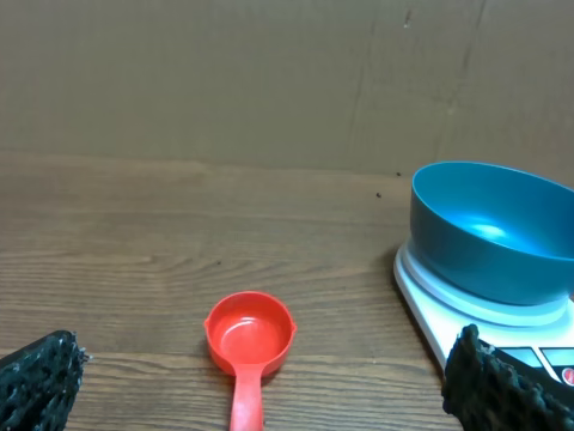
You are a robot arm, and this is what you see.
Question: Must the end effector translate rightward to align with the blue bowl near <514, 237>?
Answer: Yes

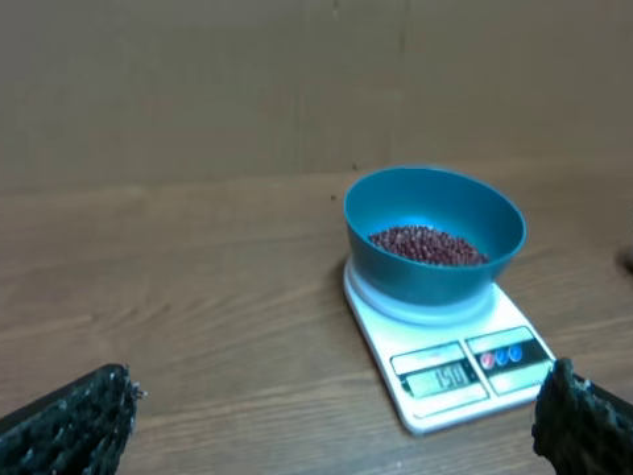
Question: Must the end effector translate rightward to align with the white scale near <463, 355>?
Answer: Yes

